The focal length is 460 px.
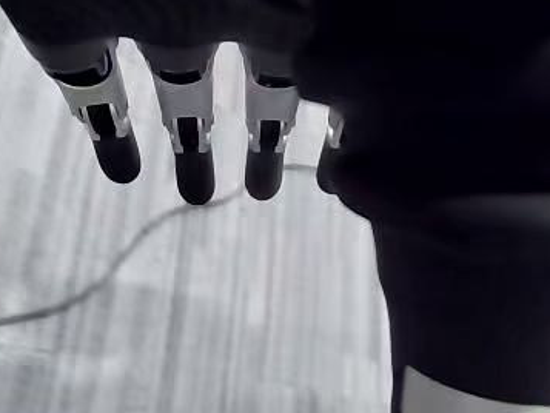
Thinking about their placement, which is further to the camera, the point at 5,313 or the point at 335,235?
the point at 335,235

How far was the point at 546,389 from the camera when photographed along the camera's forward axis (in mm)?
104

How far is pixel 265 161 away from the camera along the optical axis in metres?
0.172

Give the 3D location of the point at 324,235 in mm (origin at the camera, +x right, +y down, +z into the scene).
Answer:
(90, 53, 849)

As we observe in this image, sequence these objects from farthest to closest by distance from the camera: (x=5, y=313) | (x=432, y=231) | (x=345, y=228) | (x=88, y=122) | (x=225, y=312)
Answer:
1. (x=345, y=228)
2. (x=225, y=312)
3. (x=5, y=313)
4. (x=88, y=122)
5. (x=432, y=231)

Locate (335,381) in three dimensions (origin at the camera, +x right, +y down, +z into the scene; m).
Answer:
(0.102, 0.297, 0.761)

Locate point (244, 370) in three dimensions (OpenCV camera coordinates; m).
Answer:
(-0.047, 0.247, 0.679)

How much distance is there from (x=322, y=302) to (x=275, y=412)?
204 mm

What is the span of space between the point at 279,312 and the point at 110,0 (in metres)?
0.712

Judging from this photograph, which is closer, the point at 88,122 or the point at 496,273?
the point at 496,273

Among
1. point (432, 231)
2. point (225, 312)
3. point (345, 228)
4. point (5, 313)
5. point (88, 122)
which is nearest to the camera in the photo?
point (432, 231)

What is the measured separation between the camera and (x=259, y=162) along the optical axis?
0.568 ft

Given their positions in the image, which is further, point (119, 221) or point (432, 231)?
point (119, 221)

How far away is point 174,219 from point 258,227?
143mm

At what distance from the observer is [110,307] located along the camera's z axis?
0.613m

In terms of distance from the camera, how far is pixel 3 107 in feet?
2.101

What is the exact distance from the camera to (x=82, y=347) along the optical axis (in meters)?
0.578

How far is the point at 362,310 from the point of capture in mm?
843

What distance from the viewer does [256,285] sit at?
0.739m

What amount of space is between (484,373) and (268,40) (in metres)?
0.091

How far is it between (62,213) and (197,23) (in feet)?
2.055

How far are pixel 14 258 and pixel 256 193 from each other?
0.500 m

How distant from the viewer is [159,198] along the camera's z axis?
705mm
